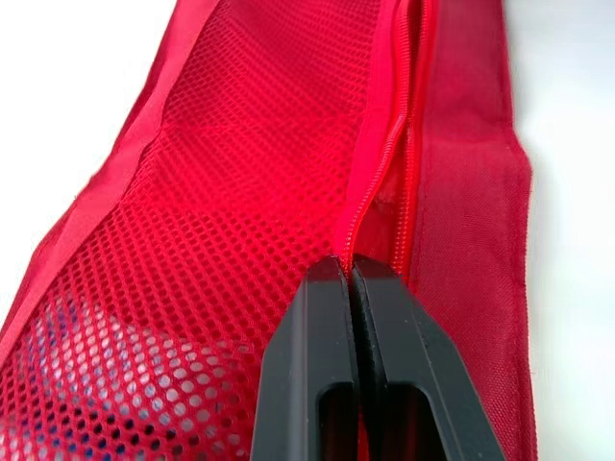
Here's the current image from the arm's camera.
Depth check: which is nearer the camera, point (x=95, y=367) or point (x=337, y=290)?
Point (x=337, y=290).
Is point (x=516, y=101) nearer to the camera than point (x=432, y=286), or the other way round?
Point (x=432, y=286).
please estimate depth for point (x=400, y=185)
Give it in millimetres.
Approx. 111 mm.
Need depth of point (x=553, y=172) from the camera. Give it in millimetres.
Approx. 117 mm.
